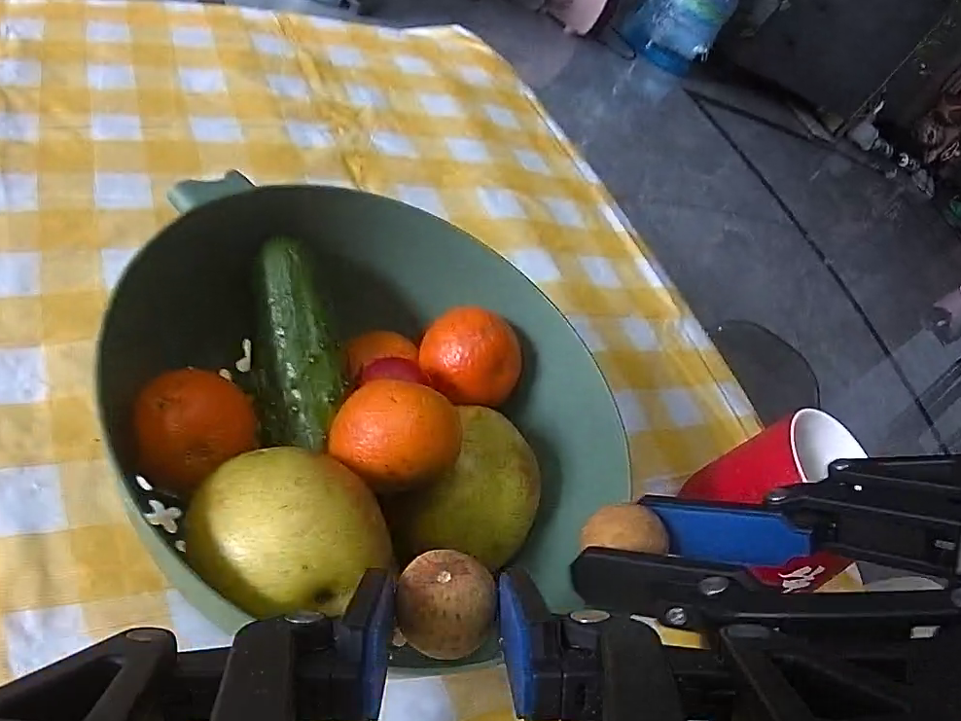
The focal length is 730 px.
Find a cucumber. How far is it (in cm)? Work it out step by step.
Position in the image: (295, 341)
Opposite edges: (252, 342), (339, 344)
Span in the image = √((339 − 252)² + (344 − 342)²) = 87 px
Physical span ≈ 3.3 cm
Depth = focal length × physical span ÷ span in the image = 730 × 3.3 ÷ 87 = 27.7 cm
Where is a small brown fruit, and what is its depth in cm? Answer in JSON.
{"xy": [447, 617], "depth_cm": 14.5}
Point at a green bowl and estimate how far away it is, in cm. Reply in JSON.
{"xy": [576, 388], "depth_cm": 30.2}
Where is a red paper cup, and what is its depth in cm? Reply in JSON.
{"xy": [771, 459], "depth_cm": 33.1}
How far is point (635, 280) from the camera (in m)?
0.509
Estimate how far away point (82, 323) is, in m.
0.285
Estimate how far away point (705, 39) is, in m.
2.139
